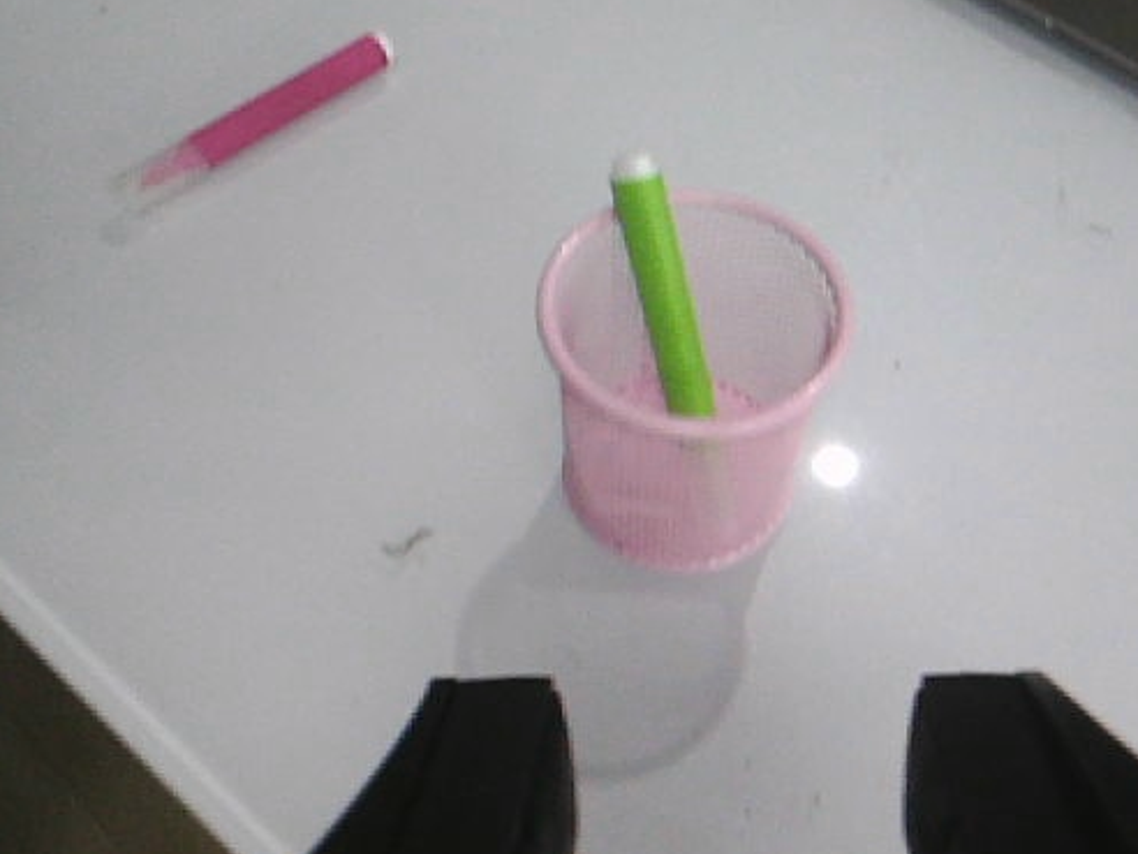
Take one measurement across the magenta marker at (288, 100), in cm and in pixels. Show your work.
Actual size ~ 12.3 cm
Edges: (129, 196), (387, 41)
Size in the image = sqrt((387 - 129)**2 + (196 - 41)**2) = 301 px
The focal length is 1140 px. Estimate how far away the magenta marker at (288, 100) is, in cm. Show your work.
Distance from the camera = focal length * actual size / size in the image = 1140 * 12.3 / 301 = 46.6 cm
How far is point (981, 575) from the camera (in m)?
0.396
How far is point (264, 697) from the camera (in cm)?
35.5
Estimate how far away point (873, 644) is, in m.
0.379
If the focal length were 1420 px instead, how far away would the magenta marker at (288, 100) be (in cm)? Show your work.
Distance from the camera = focal length * actual size / size in the image = 1420 * 12.3 / 301 = 58.0 cm
